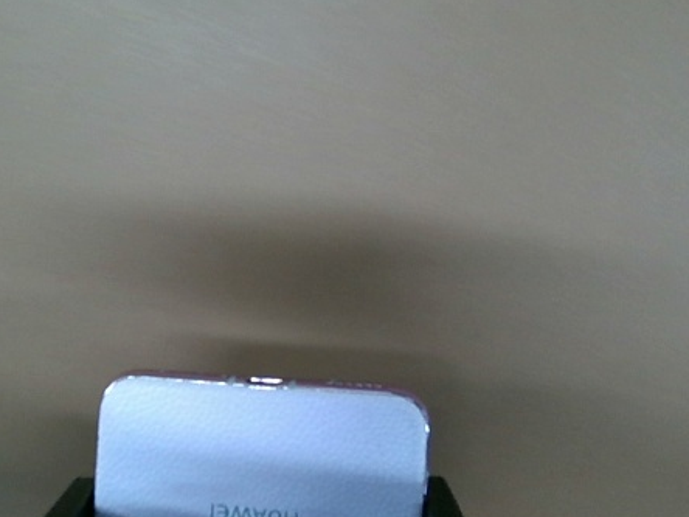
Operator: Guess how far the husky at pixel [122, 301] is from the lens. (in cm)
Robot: I can't see the husky here.
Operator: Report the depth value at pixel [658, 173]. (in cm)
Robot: ~21.3 centimeters
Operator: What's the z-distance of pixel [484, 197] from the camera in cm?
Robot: ~20.8 centimeters
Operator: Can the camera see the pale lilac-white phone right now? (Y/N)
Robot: Y
